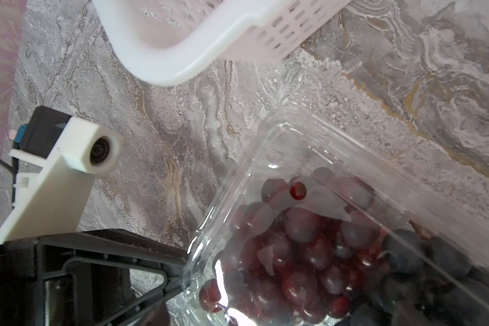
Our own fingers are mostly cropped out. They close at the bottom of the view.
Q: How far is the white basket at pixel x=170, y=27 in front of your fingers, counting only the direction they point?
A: 0.086 m
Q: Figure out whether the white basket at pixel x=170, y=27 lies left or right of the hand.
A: left
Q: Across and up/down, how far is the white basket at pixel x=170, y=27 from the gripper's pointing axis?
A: left by 0.057 m / up by 0.095 m
